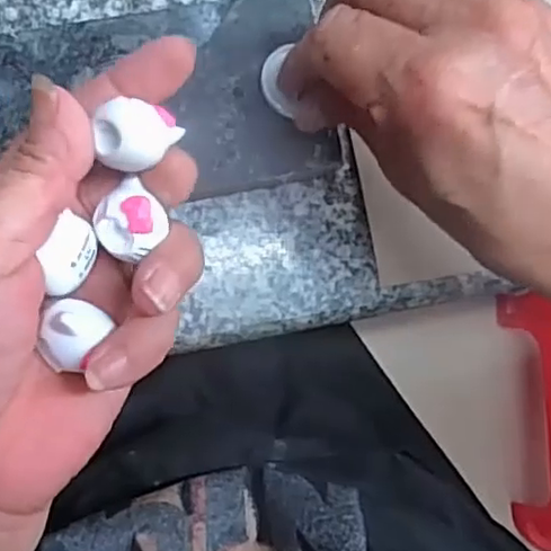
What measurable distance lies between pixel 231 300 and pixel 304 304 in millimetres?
30

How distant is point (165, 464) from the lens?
33.2 cm

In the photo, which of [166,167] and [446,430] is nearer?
[166,167]

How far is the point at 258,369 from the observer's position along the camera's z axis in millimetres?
423

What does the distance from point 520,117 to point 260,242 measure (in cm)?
12.1

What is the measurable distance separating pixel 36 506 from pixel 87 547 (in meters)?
0.100

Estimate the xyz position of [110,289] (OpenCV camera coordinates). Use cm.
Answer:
(-5.3, 0.4, 22.2)

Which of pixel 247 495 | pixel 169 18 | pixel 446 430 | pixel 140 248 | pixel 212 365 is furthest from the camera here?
pixel 446 430

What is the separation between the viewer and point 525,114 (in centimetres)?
19.7

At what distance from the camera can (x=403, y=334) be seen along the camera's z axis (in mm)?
1368

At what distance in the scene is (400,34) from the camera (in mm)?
202

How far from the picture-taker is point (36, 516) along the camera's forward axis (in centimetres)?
19.9

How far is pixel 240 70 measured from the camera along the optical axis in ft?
0.892

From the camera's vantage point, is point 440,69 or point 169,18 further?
point 169,18

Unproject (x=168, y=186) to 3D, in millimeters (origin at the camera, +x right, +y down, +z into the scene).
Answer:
(-33, -27, 212)

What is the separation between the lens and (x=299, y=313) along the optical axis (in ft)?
0.956

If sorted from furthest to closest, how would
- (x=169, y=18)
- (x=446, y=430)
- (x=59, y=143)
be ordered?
1. (x=446, y=430)
2. (x=169, y=18)
3. (x=59, y=143)

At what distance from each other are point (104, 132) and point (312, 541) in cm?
17.7

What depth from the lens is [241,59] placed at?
272 mm

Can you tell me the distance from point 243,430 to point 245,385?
0.073 meters

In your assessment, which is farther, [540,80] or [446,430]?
[446,430]

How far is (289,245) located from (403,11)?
112 millimetres

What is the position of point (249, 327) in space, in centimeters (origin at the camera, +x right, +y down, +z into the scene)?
(-1.1, 2.1, 28.7)
